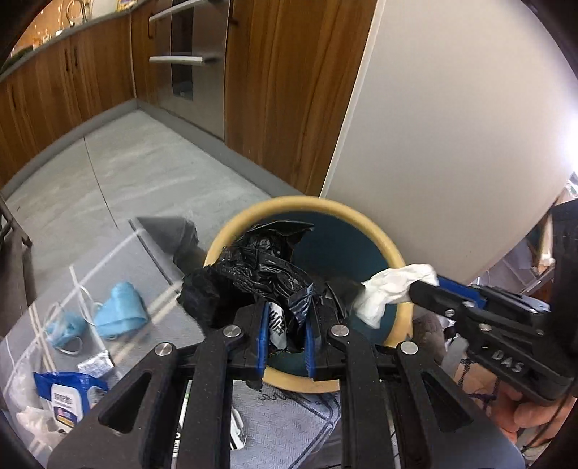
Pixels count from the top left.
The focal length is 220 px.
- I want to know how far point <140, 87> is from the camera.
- 91.0 cm
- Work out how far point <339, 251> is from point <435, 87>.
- 29.1 cm
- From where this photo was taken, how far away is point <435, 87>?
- 16.5 cm
